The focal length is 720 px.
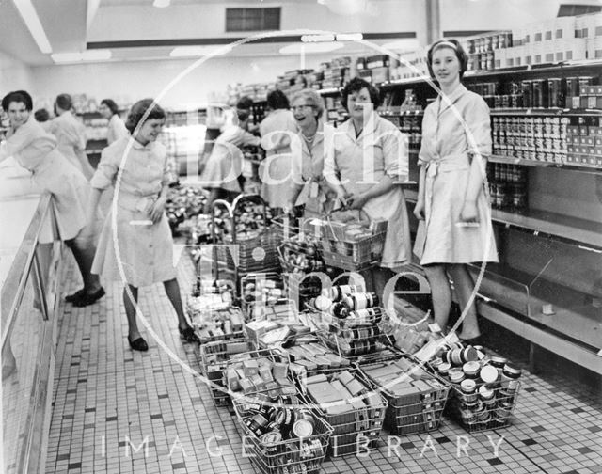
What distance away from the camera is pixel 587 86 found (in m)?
4.35

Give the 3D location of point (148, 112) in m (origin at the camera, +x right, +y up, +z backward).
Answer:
(-1.07, 0.87, -5.04)

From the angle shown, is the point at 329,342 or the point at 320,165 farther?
the point at 320,165

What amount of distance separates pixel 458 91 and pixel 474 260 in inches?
42.9

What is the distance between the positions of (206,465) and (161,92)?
13.1m

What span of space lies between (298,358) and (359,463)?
80 centimetres

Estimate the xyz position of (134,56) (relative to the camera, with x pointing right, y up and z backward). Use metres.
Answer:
(-3.13, 3.39, -13.62)

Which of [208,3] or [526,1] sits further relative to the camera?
[208,3]

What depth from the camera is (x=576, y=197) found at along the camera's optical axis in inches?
208

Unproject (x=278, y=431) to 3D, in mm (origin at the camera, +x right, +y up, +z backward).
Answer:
(-104, -917, -3412)

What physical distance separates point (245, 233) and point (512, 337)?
7.97 ft

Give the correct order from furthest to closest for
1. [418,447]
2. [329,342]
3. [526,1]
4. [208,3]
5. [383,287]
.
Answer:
[208,3], [526,1], [383,287], [329,342], [418,447]

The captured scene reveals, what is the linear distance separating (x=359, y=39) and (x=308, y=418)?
9617 millimetres

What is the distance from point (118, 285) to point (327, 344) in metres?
3.77

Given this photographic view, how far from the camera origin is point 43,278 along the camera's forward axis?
476 centimetres

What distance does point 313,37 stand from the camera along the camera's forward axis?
12781 millimetres

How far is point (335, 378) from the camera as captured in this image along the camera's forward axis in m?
3.96

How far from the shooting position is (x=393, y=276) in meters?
6.01

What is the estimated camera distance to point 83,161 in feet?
32.9

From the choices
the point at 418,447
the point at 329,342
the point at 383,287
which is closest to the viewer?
the point at 418,447

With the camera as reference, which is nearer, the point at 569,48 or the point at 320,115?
the point at 569,48

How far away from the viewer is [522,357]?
4883mm

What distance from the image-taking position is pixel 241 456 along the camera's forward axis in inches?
147
